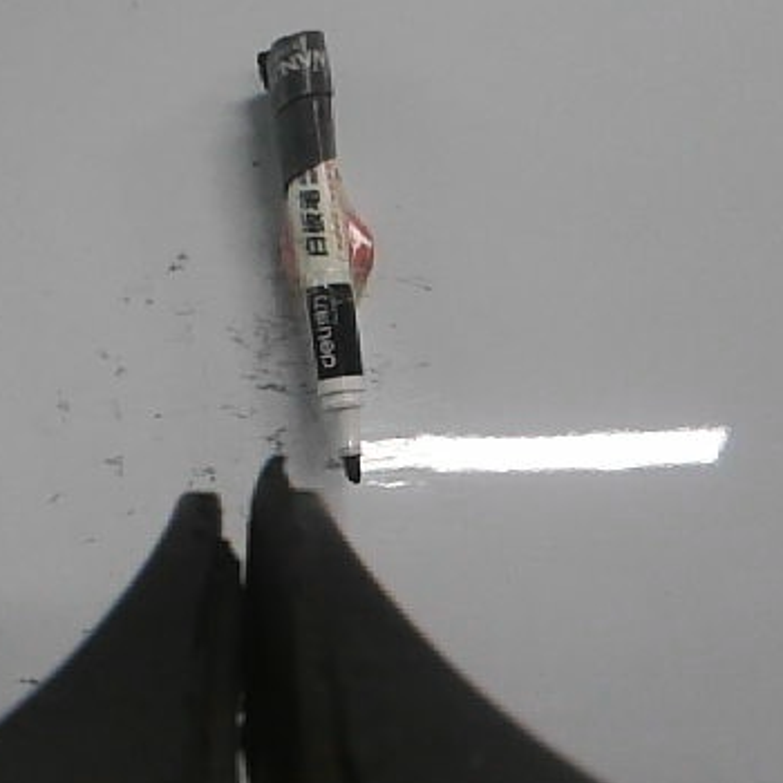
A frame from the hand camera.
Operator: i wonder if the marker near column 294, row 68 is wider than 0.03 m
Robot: no
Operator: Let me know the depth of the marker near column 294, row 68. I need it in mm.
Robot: 334 mm
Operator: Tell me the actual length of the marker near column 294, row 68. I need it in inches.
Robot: 5.2 in
